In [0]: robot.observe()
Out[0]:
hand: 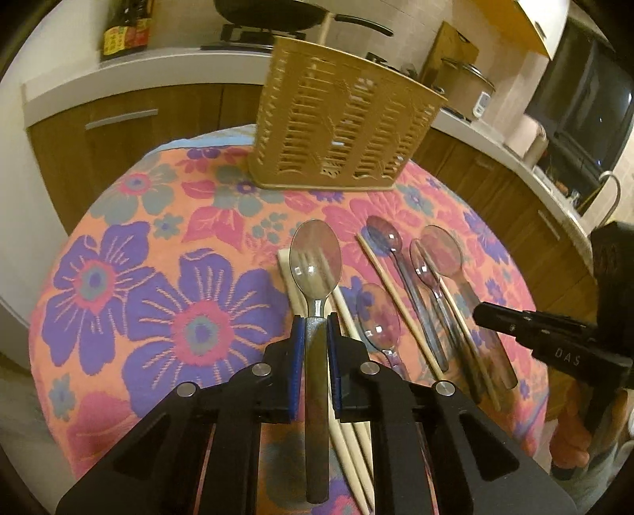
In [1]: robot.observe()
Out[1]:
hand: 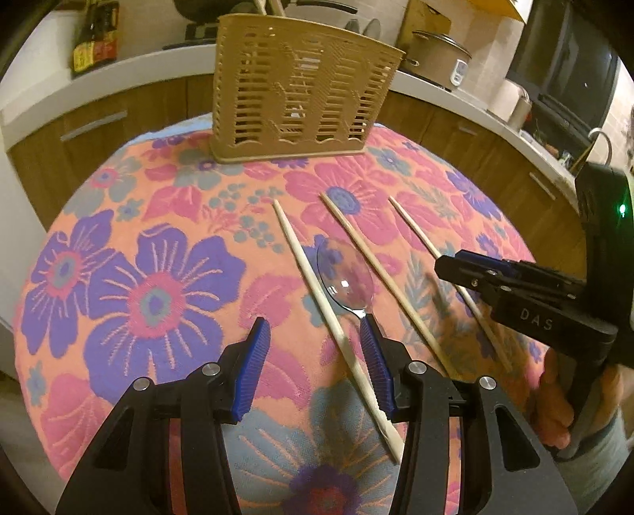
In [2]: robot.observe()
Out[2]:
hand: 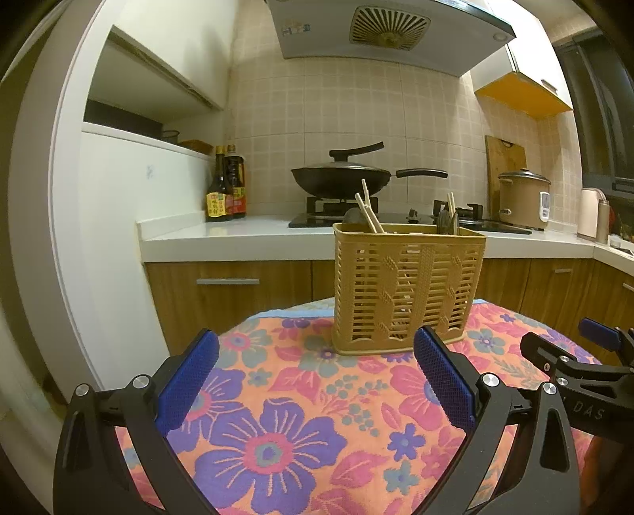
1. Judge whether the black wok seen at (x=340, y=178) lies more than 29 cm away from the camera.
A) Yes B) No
A
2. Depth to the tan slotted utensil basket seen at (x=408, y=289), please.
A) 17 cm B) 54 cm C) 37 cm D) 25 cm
D
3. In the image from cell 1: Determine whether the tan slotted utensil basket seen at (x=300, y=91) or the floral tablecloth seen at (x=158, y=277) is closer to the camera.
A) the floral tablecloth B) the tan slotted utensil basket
A
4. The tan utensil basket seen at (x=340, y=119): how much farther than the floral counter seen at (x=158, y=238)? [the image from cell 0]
3 cm.
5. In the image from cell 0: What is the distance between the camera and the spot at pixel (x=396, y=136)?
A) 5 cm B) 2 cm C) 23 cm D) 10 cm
C
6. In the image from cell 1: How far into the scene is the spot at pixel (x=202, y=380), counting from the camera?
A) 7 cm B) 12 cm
A
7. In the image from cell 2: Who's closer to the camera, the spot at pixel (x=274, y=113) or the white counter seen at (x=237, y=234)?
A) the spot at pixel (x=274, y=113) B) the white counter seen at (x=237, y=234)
B
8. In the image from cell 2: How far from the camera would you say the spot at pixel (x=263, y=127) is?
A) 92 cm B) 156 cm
A
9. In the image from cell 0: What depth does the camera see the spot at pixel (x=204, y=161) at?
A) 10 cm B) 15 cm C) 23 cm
C
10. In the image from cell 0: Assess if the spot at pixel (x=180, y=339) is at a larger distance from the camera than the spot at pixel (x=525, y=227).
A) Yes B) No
B
